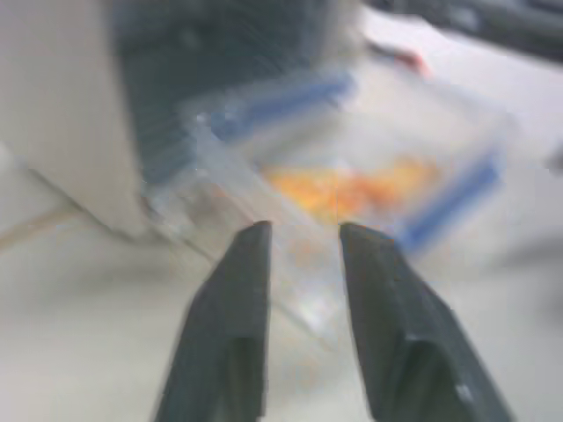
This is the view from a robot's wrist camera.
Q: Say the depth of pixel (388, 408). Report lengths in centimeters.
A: ~6.3 cm.
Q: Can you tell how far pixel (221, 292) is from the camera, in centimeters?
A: ~6.5 cm.
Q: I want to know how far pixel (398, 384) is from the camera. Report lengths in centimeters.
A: ~6.1 cm.
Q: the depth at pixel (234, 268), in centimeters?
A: ~7.0 cm.
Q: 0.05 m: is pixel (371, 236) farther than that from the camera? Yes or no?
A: Yes.
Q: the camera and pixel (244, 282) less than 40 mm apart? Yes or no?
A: No.
